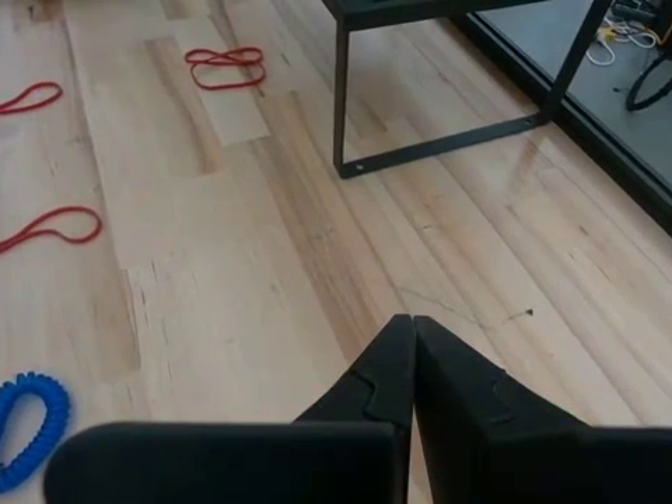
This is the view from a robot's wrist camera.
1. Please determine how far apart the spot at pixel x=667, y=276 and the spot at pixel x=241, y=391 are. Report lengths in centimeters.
30.8 centimeters
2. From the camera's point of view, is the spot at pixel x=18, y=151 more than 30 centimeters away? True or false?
True
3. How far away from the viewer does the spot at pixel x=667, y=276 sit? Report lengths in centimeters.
31.3 centimeters
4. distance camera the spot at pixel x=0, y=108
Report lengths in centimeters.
39.9 centimeters
